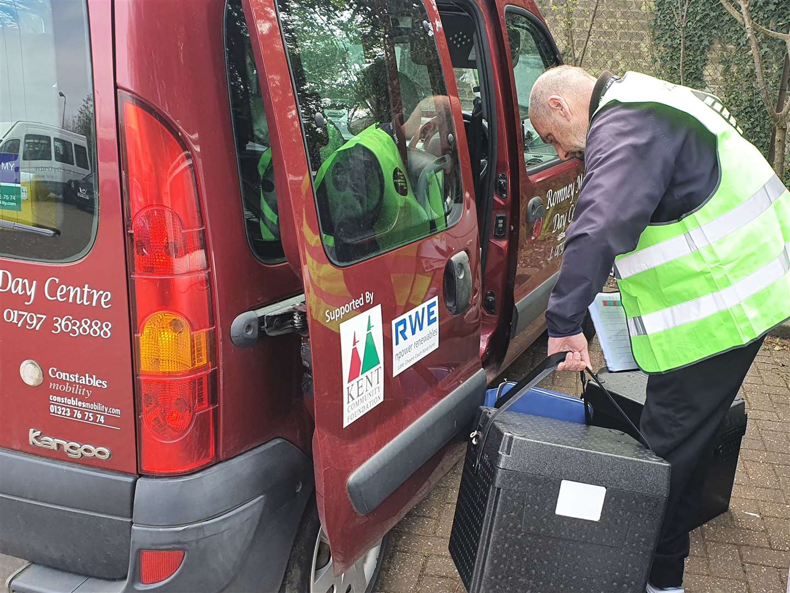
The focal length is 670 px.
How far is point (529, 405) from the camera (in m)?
2.24
